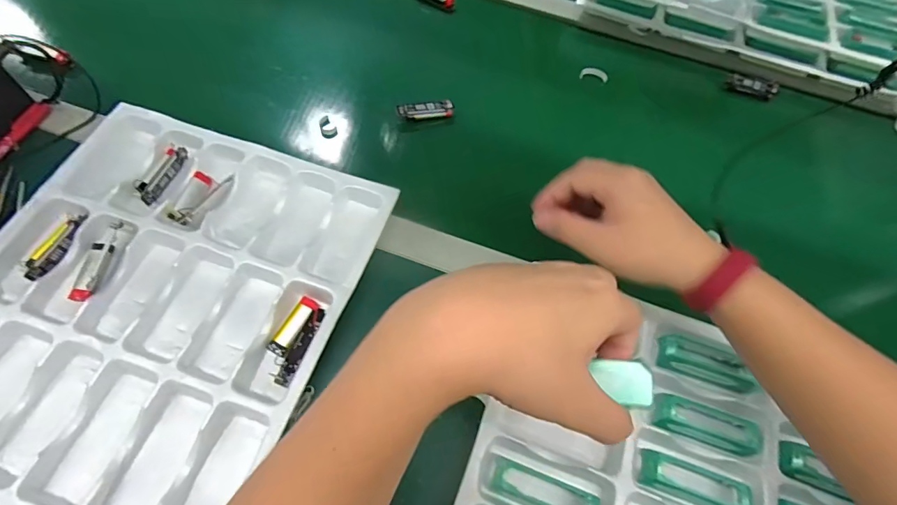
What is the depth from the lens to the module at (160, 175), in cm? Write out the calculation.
Opposite edges: (186, 148), (140, 198)
Real span across the view: about 6.8 cm
Span in the image = sqrt((186 - 140)^2 + (198 - 148)^2) = 68 px
Focal length: about 460 px
Distance = focal length * real span / span in the image = 460 * 6.8 / 68 = 46.0 cm
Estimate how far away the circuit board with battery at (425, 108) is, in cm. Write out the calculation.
Opposite edges: (397, 113), (454, 107)
Real span across the view: about 6.7 cm
Span in the image = sqrt((454 - 397)^2 + (113 - 107)^2) = 57 px
Distance = focal length * real span / span in the image = 460 * 6.7 / 57 = 54.1 cm
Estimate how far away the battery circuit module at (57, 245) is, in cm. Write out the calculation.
Opposite edges: (88, 215), (26, 278)
Real span across the view: about 7.9 cm
Span in the image = sqrt((88 - 26)^2 + (278 - 215)^2) = 88 px
Distance = focal length * real span / span in the image = 460 * 7.9 / 88 = 41.3 cm
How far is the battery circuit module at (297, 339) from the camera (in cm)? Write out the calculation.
Opposite edges: (316, 301), (274, 383)
Real span across the view: about 7.9 cm
Span in the image = sqrt((316 - 274)^2 + (383 - 301)^2) = 92 px
Distance = focal length * real span / span in the image = 460 * 7.9 / 92 = 39.5 cm
